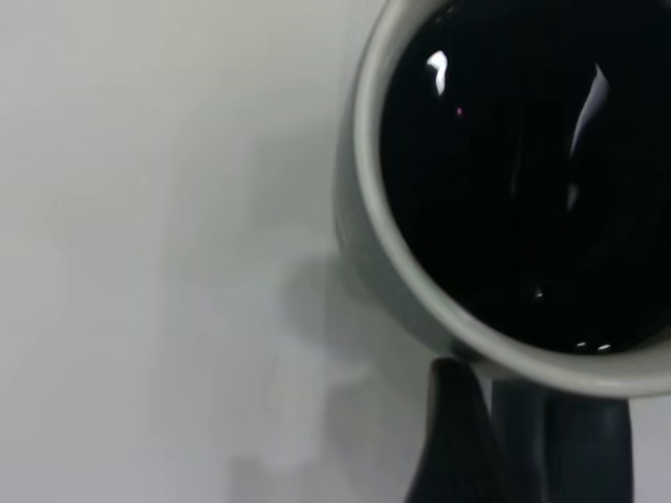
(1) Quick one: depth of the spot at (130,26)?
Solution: around 8.6 inches
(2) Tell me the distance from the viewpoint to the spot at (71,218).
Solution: around 8.5 inches
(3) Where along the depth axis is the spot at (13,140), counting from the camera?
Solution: around 8.6 inches
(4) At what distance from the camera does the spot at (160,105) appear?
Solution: around 8.4 inches
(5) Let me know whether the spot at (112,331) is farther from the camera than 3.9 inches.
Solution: yes
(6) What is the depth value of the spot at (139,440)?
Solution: around 8.2 inches
